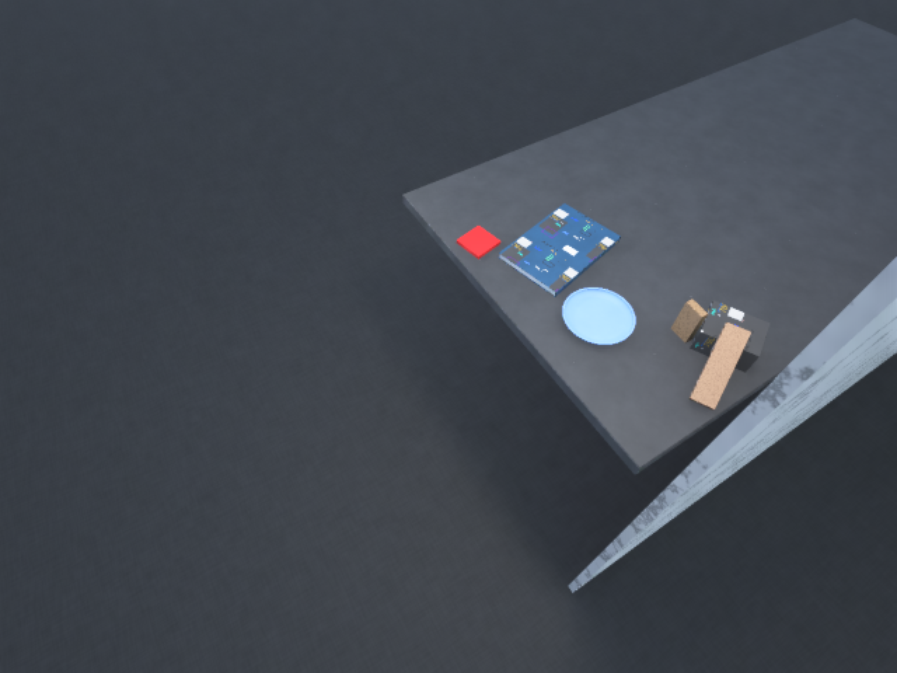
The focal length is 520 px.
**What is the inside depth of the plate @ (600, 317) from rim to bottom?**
1.0 cm.

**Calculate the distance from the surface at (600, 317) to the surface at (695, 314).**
17.1 cm.

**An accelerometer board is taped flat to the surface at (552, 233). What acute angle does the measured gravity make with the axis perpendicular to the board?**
0°.

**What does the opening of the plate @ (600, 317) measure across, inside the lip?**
13.4 cm.

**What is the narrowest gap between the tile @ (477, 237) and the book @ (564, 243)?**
2.5 cm.

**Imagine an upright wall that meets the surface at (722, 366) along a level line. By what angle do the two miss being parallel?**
64°.

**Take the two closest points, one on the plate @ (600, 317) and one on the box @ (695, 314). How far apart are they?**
7.1 cm.

